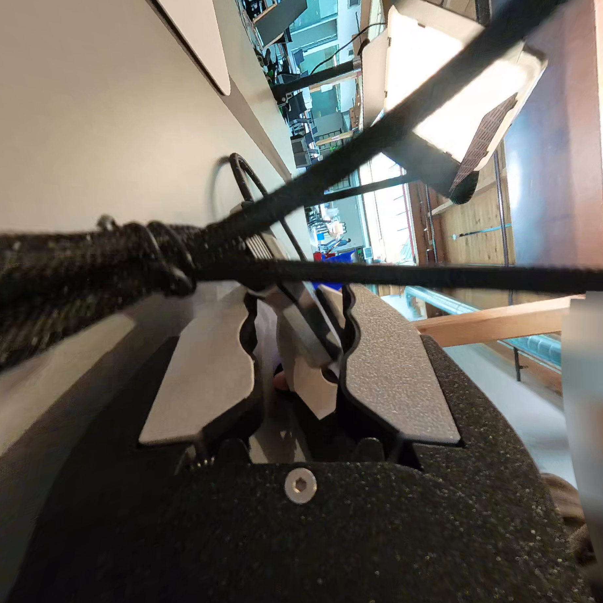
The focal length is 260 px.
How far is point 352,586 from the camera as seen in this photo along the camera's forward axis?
0.038m

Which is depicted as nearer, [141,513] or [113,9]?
[141,513]

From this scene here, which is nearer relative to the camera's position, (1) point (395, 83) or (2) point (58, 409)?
(2) point (58, 409)

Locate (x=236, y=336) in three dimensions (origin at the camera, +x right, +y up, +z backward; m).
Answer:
(-0.023, -0.013, -0.091)

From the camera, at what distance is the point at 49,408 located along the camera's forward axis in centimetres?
7.0

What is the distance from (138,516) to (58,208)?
89 mm

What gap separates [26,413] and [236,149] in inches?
10.26

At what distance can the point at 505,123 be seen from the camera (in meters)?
0.453

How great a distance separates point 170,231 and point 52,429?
0.061 meters

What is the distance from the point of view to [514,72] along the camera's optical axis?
0.386 meters

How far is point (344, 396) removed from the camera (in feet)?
0.234

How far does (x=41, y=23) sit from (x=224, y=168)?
0.441 feet

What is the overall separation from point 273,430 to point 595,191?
100.63 inches

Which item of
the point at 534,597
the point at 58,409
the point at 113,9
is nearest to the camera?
the point at 534,597

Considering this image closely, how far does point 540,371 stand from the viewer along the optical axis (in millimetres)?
3214

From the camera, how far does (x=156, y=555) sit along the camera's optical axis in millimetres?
41

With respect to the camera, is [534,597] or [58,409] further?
[58,409]

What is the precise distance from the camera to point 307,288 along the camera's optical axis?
0.414 ft

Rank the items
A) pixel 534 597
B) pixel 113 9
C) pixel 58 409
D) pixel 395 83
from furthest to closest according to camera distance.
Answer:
1. pixel 395 83
2. pixel 113 9
3. pixel 58 409
4. pixel 534 597

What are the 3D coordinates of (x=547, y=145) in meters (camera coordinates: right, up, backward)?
(1.634, 1.031, -1.784)

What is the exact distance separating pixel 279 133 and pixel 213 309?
549 mm

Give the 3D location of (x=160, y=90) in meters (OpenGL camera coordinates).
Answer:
(-0.078, 0.116, -0.149)

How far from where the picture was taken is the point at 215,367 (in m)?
0.079
